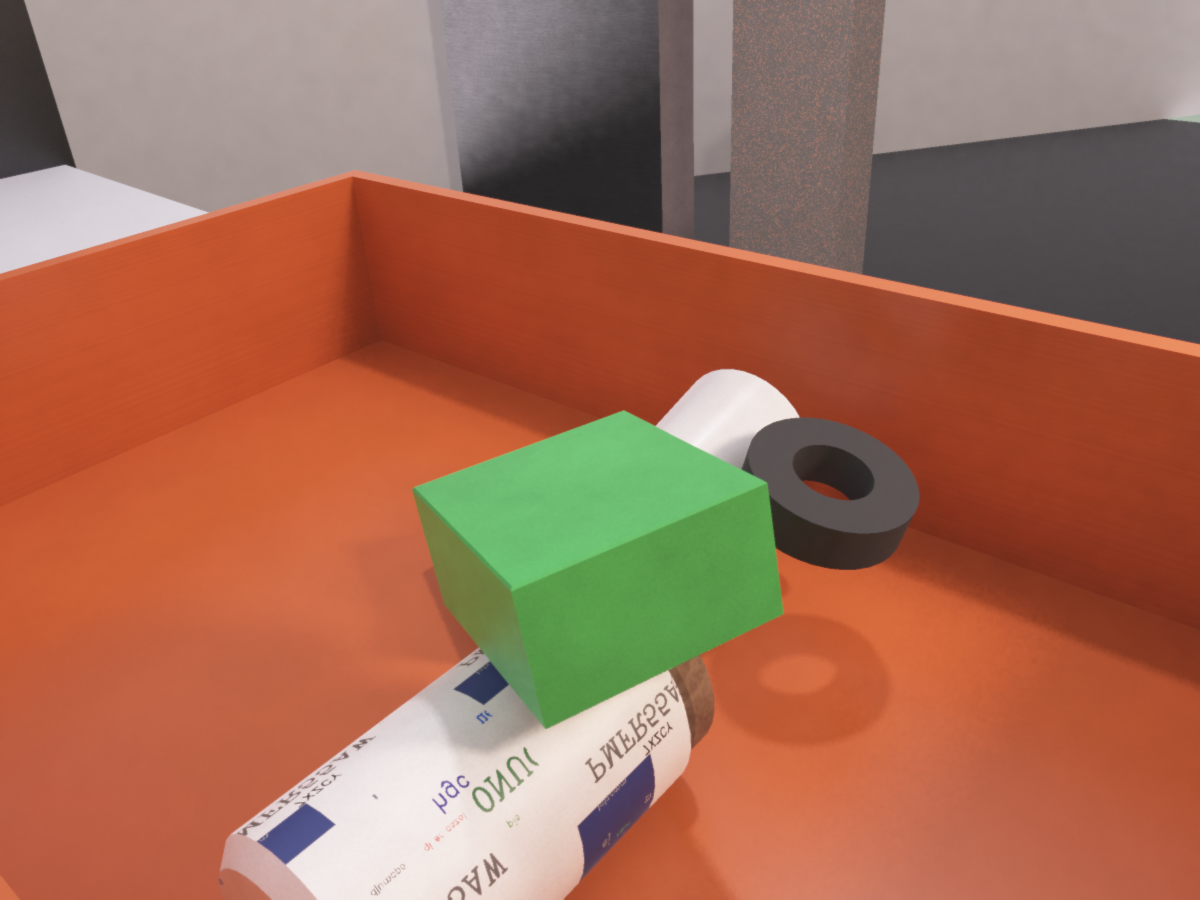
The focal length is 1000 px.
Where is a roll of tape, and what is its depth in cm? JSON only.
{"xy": [844, 469], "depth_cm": 39.7}
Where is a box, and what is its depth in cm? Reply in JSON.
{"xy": [600, 559], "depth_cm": 26.5}
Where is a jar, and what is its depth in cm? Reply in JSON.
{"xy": [472, 795], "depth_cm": 26.9}
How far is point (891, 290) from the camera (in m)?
0.44
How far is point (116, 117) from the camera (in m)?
3.13
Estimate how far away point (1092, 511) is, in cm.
42.1
